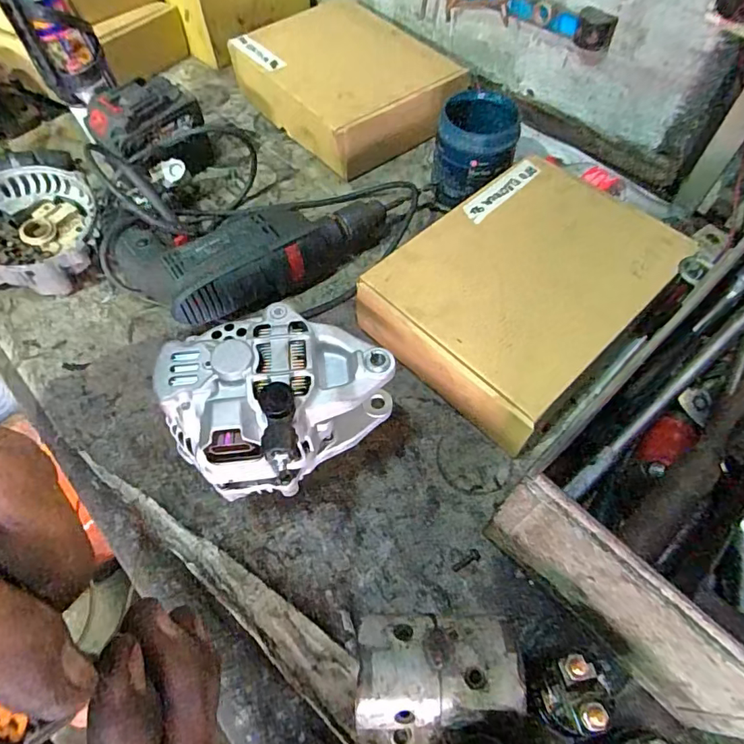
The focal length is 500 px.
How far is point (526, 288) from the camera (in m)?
0.46
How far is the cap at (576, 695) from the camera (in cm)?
30.6
